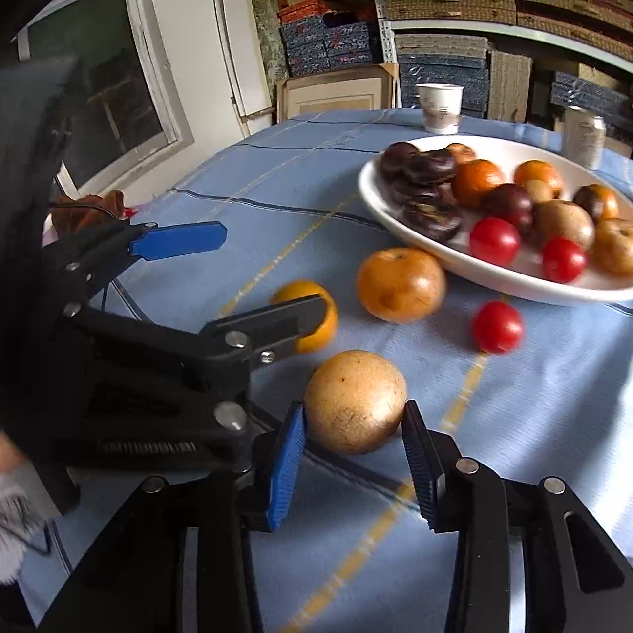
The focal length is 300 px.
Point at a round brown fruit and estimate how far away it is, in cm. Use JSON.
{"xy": [400, 283], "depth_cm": 13.9}
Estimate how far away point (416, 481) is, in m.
0.09
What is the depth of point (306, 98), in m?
1.13
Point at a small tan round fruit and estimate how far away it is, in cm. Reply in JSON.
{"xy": [357, 395], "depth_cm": 11.0}
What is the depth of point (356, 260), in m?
0.20
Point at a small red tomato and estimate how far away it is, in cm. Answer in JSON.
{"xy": [498, 325], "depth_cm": 13.3}
